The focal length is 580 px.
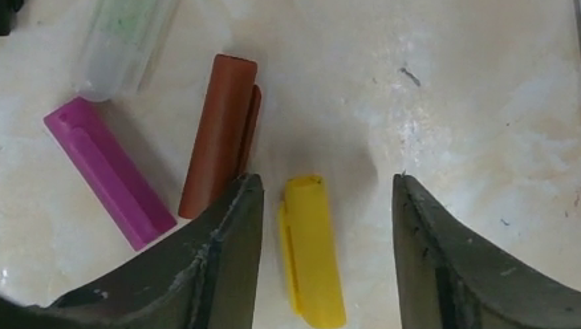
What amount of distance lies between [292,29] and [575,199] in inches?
4.03

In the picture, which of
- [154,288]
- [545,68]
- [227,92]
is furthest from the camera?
[545,68]

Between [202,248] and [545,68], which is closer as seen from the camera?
[202,248]

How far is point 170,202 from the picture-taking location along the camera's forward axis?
0.510ft

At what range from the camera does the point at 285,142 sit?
0.156 meters

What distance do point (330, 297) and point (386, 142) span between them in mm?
45

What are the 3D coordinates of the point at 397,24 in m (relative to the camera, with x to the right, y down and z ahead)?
(0.029, -0.038, 0.152)

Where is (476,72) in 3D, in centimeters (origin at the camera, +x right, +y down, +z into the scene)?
(5.3, -2.6, 15.9)

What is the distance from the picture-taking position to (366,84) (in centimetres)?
15.5

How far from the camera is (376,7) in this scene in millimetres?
150

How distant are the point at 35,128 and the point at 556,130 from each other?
145 mm

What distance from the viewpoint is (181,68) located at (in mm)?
147

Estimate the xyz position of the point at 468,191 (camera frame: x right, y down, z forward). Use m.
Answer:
(0.053, 0.008, 0.167)

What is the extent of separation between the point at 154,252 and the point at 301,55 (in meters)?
0.074

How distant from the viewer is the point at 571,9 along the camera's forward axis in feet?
0.518

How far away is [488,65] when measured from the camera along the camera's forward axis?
15.9 cm

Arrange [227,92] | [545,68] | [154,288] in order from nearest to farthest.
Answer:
[154,288]
[227,92]
[545,68]

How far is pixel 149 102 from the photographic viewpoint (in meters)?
0.148

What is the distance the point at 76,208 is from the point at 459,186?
0.347ft

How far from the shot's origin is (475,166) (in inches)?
6.53

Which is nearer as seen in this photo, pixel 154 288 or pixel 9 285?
pixel 154 288

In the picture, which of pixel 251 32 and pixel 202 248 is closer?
pixel 202 248

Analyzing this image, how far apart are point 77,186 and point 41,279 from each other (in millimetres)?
27
